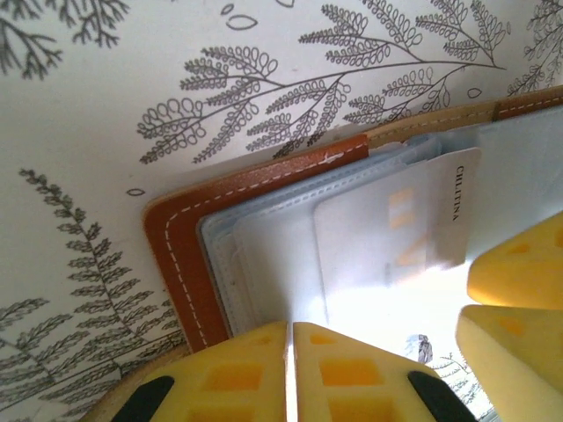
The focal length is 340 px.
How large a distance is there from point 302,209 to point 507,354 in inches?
2.17

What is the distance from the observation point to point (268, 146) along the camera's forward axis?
0.261 ft

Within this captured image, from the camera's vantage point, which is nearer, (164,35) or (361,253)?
(164,35)

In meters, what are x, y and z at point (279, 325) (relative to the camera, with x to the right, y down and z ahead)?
(-0.001, 0.028, 0.085)

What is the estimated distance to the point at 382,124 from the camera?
0.093 metres

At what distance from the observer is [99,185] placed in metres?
0.066

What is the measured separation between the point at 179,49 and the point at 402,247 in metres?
0.078

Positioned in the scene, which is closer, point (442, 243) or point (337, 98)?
point (337, 98)

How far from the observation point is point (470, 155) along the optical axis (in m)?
0.099

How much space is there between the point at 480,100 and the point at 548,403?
8.5 cm

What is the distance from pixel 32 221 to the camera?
6.2cm

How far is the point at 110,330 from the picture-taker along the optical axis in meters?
0.078

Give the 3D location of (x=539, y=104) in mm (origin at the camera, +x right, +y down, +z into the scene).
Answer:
(84, -35, 111)

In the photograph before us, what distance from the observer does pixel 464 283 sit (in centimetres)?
12.2

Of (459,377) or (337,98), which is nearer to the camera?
(337,98)

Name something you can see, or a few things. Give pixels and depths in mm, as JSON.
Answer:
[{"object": "white credit card", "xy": [378, 229], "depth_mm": 94}]

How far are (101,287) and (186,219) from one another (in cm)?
2.4

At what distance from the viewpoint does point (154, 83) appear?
63 millimetres
